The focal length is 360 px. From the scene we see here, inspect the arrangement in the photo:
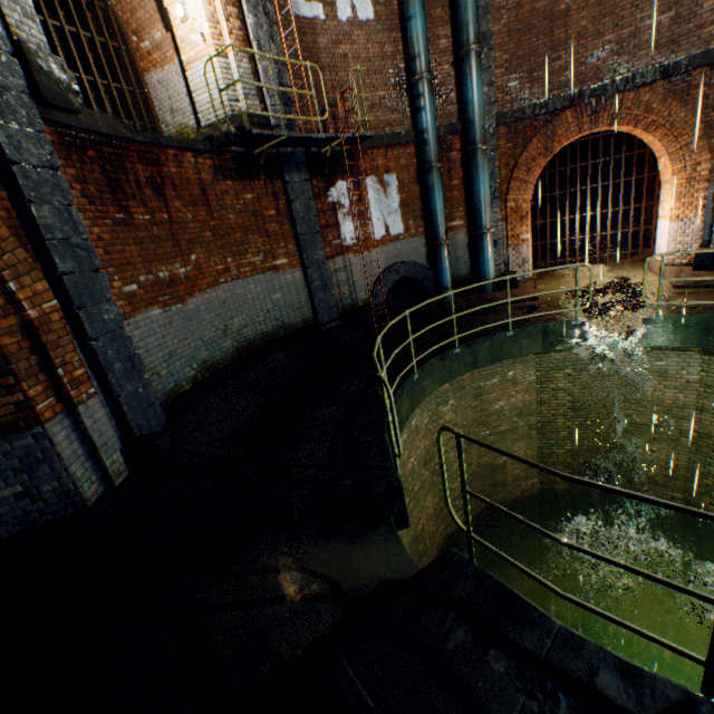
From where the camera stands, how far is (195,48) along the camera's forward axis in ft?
23.3

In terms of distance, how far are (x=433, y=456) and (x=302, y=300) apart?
16.3ft

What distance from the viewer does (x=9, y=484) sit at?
373 cm

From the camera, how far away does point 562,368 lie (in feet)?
28.4

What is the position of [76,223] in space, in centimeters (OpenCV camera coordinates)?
(-342, -162, 435)

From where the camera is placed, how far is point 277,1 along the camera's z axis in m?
7.70

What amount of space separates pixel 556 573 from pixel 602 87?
44.3ft

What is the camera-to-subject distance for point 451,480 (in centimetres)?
890

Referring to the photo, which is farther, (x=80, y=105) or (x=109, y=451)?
(x=80, y=105)

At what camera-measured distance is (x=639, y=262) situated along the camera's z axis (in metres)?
11.7

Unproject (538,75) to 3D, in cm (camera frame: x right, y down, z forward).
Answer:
(469, -728, 923)

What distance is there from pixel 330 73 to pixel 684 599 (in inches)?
632

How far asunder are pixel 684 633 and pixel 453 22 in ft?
56.2

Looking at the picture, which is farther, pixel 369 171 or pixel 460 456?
pixel 369 171

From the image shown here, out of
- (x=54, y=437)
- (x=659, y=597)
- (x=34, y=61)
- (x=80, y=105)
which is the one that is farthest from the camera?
(x=659, y=597)

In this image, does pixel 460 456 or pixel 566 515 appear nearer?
pixel 460 456

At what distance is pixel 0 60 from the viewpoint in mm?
3727

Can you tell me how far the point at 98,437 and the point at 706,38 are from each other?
13.7 m

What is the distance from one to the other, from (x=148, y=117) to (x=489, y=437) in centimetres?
1174

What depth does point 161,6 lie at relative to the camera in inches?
301

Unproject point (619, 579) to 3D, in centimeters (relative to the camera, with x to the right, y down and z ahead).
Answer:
(757, 641, 1028)

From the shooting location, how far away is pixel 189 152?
655 centimetres

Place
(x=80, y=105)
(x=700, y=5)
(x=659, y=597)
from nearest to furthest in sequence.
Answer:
(x=80, y=105)
(x=700, y=5)
(x=659, y=597)
